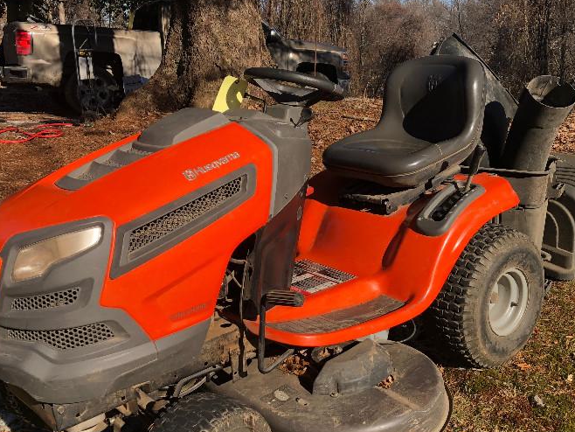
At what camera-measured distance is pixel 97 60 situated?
34.7 ft

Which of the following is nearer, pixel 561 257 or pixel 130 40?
pixel 561 257

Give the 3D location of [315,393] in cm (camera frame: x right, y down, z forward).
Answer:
(11, 73, 269)

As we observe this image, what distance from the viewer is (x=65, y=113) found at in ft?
35.1

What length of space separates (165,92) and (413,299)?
5909mm

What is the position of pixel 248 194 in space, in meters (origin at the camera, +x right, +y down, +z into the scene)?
(-0.14, -0.08, 2.46)

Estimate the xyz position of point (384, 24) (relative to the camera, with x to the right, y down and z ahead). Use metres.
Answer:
(3.95, -7.76, 26.78)

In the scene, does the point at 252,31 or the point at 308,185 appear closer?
the point at 308,185

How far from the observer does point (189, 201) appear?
231cm

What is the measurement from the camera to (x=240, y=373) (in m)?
2.71

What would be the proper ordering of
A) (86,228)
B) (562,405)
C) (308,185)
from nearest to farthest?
1. (86,228)
2. (562,405)
3. (308,185)

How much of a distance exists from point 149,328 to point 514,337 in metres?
2.06

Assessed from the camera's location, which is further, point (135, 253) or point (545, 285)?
point (545, 285)

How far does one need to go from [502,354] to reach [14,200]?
241 centimetres

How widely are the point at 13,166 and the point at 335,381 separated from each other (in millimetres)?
5278

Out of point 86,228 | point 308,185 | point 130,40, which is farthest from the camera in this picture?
point 130,40

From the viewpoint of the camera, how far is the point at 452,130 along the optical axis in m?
3.58

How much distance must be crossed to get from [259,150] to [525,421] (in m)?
1.81

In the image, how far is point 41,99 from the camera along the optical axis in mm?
12369

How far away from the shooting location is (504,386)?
11.0 feet

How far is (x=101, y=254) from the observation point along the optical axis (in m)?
2.15

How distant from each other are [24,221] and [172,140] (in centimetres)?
60

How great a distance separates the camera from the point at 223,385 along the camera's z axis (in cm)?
268
